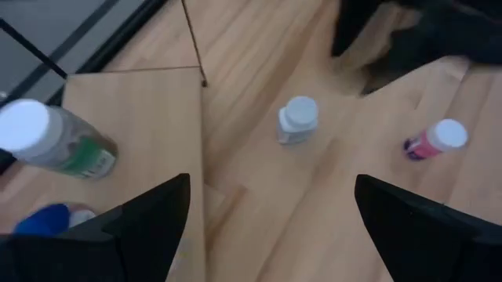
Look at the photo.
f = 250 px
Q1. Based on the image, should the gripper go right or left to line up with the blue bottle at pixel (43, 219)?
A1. left

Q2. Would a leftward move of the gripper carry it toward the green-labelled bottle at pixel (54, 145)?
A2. Yes.

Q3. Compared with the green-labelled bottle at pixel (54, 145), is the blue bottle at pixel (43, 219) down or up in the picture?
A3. down

